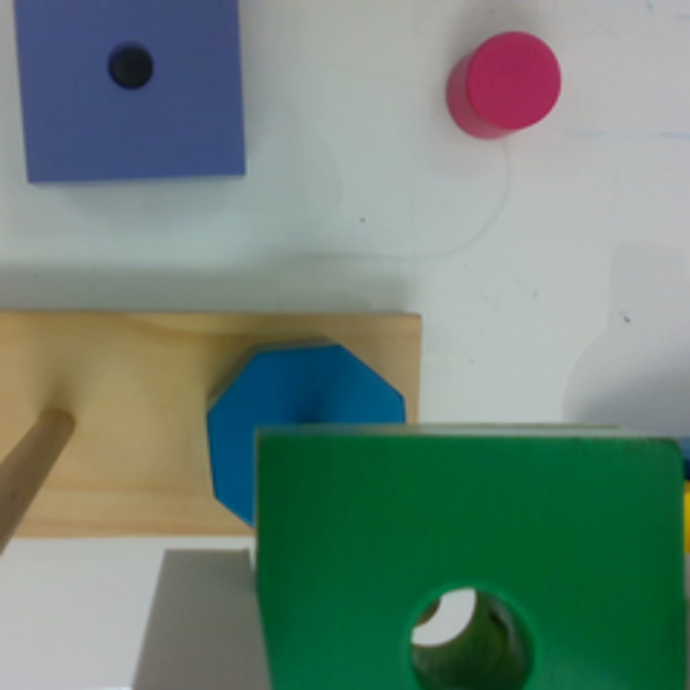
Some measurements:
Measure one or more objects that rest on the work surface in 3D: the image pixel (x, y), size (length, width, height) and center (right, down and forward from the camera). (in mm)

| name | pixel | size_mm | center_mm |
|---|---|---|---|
| pink cylinder | [513, 81] | [37, 33, 25] | [57, -96, 345] |

